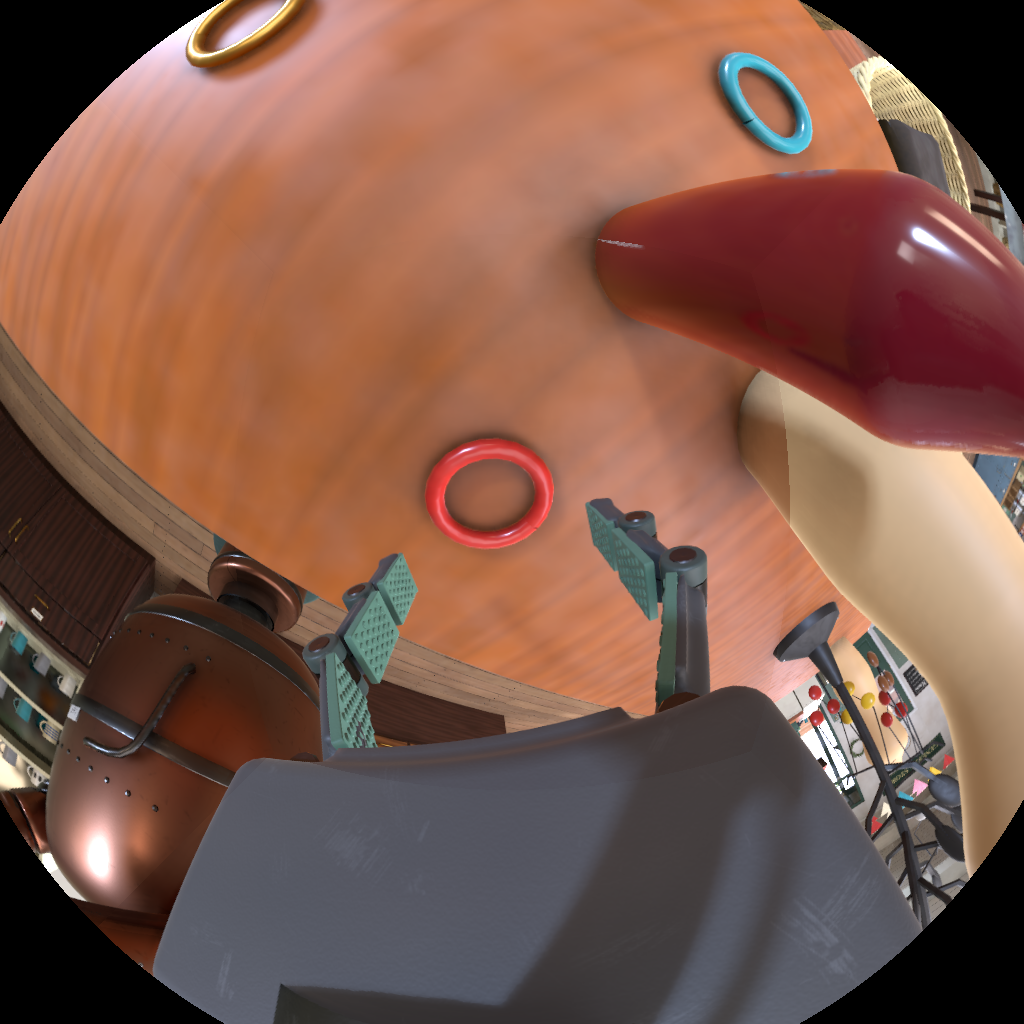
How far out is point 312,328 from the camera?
144 mm

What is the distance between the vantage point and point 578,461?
0.216 metres

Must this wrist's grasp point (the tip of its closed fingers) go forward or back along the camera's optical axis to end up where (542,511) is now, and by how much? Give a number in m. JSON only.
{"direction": "forward", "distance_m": 0.052}

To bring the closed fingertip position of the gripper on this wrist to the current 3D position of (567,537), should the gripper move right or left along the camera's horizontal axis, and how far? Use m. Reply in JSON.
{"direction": "right", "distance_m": 0.047}

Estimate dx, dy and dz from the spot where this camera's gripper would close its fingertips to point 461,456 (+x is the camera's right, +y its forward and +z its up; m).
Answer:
(-0.021, 0.022, 0.054)

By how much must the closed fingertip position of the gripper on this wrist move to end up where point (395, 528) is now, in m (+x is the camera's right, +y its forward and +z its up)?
(-0.071, 0.059, 0.013)

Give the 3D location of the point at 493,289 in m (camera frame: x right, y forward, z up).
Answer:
(-0.009, 0.149, 0.108)

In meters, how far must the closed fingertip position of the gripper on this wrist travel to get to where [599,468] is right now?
0.096

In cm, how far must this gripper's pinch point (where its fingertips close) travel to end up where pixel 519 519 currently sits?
7.2

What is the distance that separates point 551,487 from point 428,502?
0.244 feet

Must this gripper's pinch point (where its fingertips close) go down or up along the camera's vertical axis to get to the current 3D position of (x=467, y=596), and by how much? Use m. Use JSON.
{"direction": "down", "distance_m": 0.044}

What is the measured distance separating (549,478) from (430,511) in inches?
2.92

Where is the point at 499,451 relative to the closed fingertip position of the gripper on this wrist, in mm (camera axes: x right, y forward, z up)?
(0, 23, 57)

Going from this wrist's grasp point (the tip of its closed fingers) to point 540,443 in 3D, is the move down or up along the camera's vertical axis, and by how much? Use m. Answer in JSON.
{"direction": "up", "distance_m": 0.064}

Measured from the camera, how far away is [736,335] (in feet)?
0.252

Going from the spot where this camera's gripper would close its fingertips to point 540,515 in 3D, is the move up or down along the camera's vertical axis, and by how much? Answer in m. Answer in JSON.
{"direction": "up", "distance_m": 0.021}

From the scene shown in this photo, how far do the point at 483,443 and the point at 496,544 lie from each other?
7.2 cm

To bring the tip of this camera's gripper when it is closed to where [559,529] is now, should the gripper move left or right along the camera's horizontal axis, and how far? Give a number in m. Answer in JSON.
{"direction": "right", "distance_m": 0.040}

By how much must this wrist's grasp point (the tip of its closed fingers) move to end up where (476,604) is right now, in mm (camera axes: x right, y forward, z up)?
(-23, 117, -53)

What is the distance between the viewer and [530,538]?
24.9 cm
